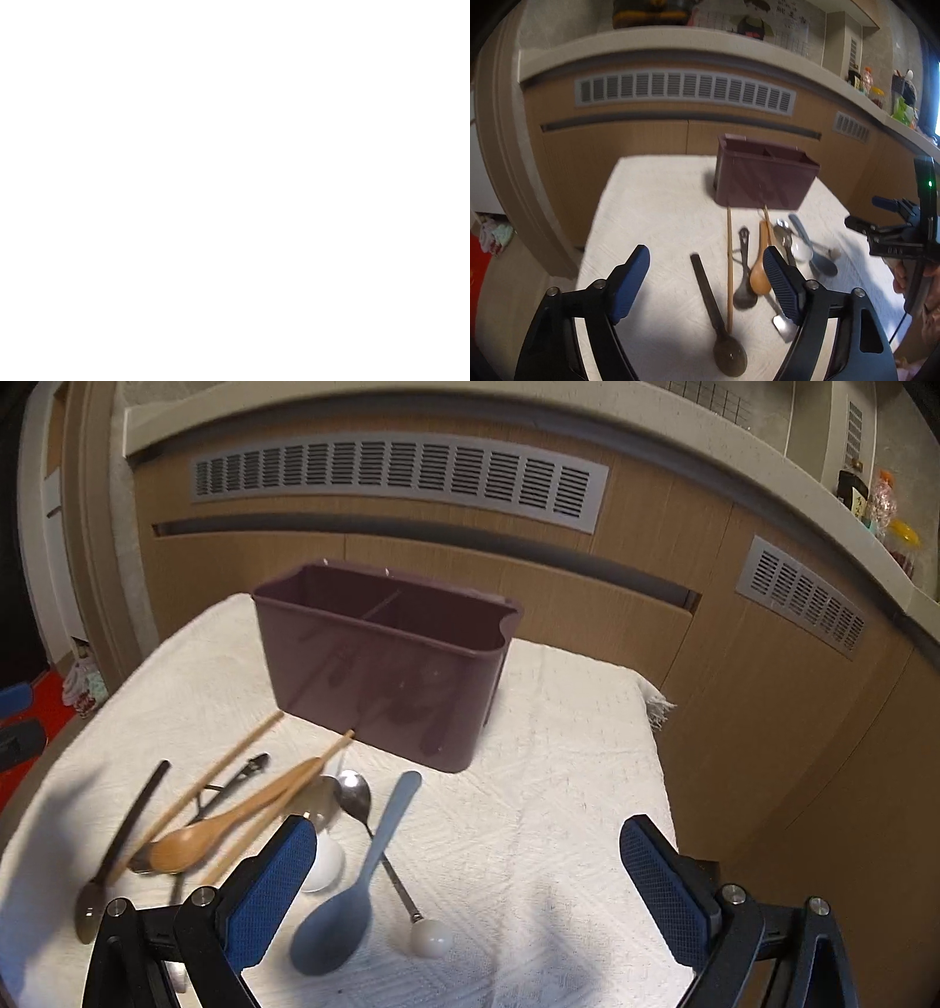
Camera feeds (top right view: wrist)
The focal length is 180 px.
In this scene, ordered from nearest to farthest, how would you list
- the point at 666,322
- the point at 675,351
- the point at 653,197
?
the point at 675,351 → the point at 666,322 → the point at 653,197

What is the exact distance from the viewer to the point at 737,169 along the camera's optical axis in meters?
0.272

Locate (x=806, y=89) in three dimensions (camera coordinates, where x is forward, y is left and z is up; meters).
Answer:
(0.397, -0.295, 0.319)

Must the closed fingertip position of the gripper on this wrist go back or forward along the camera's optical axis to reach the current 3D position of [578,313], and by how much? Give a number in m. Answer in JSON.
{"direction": "back", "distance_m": 0.075}

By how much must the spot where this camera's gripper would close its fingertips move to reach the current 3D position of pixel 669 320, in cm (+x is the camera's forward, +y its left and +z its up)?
(2.9, 3.9, -9.7)

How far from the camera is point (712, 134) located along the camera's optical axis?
459 millimetres

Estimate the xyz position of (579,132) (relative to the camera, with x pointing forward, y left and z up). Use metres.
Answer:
(0.375, 0.341, 0.177)

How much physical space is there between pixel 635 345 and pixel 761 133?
1.749ft

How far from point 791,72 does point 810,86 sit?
89mm

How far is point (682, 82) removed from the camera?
359 millimetres

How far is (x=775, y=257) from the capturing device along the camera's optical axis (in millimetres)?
97

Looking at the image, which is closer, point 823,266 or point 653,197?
point 823,266

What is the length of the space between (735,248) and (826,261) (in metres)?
0.151

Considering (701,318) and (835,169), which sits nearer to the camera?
(701,318)

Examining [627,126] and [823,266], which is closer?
[823,266]

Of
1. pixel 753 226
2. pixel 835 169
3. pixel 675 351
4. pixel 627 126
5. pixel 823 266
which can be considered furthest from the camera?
pixel 835 169

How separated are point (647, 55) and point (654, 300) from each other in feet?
1.537

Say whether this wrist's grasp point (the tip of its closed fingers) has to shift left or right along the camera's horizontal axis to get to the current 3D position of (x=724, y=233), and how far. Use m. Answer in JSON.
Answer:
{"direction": "right", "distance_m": 0.029}

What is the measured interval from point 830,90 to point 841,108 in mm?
97

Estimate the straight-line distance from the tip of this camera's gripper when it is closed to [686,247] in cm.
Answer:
12.1

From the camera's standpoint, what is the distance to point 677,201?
318 mm

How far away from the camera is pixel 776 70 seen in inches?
14.24

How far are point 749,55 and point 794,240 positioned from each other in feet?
1.347

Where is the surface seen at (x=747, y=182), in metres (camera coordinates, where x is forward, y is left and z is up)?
(0.288, -0.067, 0.026)

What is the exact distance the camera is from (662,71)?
333mm

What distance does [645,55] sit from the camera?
30.0cm

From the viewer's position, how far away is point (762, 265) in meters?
0.216
